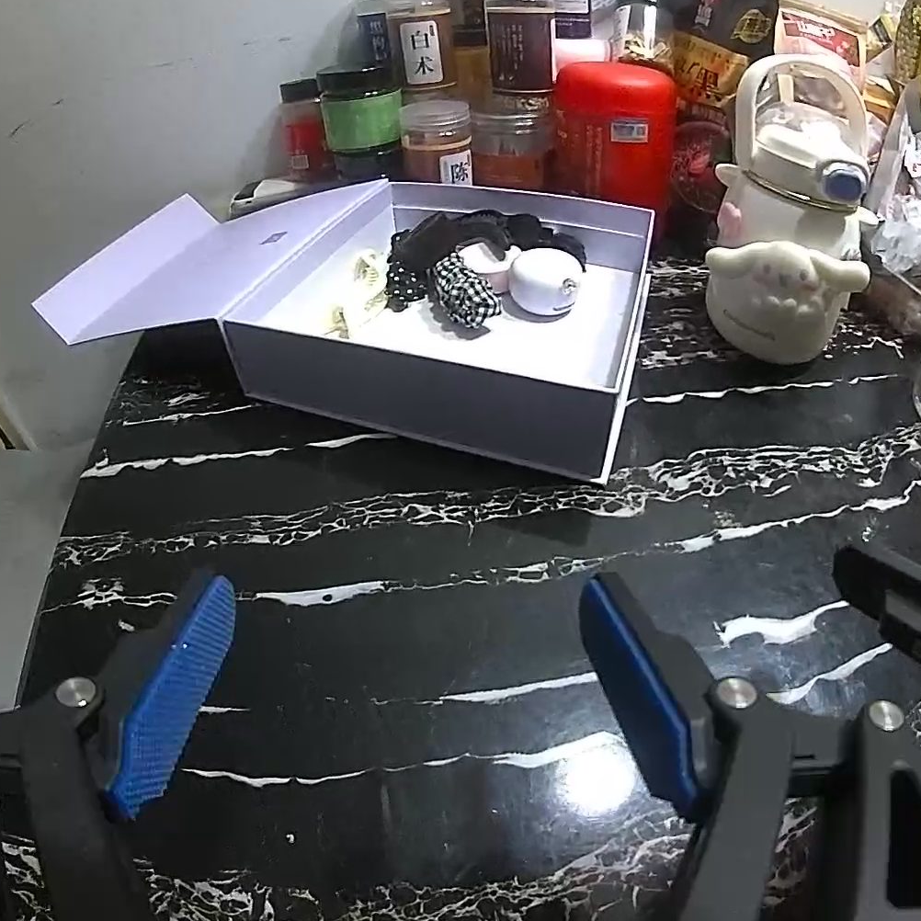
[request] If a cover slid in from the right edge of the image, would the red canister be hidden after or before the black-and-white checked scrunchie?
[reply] before
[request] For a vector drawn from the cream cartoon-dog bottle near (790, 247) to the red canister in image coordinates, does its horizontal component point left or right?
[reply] left
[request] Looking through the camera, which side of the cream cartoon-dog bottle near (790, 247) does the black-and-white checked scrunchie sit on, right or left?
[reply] left
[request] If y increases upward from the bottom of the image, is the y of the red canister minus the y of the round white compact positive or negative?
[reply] positive
